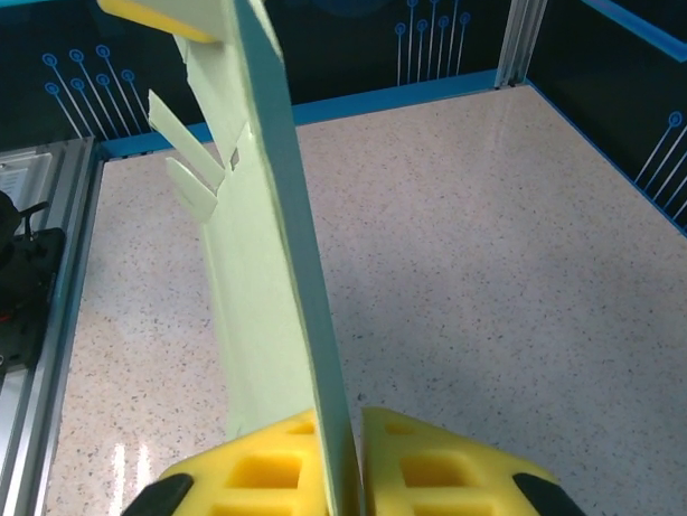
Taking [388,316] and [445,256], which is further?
[445,256]

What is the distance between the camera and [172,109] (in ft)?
2.339

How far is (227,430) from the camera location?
0.387m

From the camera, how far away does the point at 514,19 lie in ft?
2.360

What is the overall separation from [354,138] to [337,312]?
0.314 meters

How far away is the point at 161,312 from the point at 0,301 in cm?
16.6

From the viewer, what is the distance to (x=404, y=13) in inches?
27.18

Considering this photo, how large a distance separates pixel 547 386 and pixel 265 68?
0.423m

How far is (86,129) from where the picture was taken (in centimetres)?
70.3

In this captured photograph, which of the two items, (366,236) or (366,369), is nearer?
(366,369)

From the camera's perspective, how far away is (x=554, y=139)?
0.644 meters

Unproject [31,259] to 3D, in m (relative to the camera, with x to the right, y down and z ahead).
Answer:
(-0.379, 0.001, 0.528)

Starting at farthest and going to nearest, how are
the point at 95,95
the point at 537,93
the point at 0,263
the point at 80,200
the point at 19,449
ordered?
1. the point at 537,93
2. the point at 95,95
3. the point at 80,200
4. the point at 0,263
5. the point at 19,449

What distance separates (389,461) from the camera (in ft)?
0.218

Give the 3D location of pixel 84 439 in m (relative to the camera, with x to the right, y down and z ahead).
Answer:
(-0.236, 0.165, 0.392)

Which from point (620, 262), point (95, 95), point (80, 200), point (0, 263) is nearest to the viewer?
point (0, 263)

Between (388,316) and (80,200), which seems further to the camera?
(80,200)

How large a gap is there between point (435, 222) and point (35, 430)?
475mm

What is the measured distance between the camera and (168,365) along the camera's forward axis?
17.20 inches

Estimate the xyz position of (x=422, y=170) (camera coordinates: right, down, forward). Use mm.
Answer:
(110, -121, 612)

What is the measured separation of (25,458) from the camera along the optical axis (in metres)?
0.384

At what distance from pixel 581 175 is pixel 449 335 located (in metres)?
0.322

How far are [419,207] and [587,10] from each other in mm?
386
